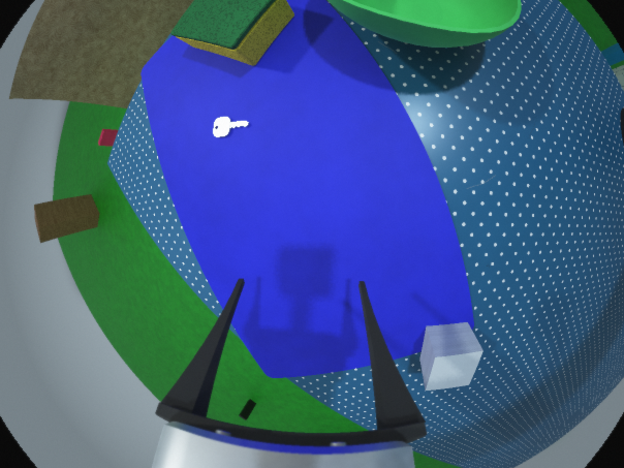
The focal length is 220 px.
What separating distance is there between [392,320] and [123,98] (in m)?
0.756

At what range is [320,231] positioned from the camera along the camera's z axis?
17.7 centimetres

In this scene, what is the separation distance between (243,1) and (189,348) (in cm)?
224.0

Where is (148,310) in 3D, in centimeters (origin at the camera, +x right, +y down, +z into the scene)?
(-161.2, 75.7, 171.4)

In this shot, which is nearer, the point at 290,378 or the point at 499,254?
the point at 499,254

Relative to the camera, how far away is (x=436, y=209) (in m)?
0.150

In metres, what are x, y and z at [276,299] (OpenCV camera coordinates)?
(-0.033, 0.061, 0.203)

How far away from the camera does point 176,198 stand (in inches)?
8.26

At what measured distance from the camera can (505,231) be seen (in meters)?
0.139

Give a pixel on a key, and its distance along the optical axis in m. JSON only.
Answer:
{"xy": [226, 126], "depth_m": 0.174}

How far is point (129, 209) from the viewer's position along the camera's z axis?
147.6cm

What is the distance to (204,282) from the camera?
0.227 meters

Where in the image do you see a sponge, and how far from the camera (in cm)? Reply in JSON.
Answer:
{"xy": [235, 21], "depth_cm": 11.4}

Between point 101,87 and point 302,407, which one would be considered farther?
point 302,407

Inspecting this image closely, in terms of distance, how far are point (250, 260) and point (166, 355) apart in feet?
8.516

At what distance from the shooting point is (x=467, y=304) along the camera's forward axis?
15.8 centimetres

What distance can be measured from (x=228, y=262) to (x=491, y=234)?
23.9 centimetres

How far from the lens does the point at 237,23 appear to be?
114 millimetres

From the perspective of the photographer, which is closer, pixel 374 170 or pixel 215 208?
pixel 374 170

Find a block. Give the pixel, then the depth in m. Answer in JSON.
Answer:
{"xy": [449, 355], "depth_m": 0.129}
